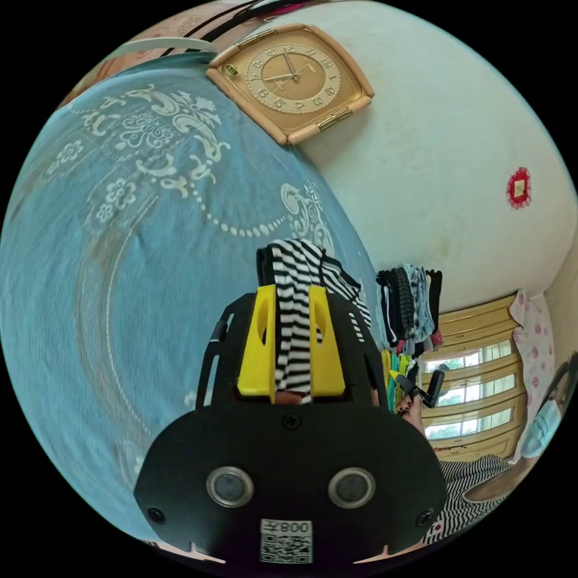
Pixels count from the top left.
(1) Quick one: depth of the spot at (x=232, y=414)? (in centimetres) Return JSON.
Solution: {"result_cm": 4.8}
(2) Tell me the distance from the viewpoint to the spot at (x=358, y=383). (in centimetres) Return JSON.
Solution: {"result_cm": 6.3}
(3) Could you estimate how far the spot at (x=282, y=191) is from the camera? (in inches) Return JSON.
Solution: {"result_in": 14.3}
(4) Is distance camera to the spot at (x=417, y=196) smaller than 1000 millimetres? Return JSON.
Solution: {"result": true}
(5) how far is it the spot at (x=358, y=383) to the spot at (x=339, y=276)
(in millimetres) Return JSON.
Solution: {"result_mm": 453}
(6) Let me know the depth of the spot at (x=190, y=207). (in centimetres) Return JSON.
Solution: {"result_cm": 18.0}
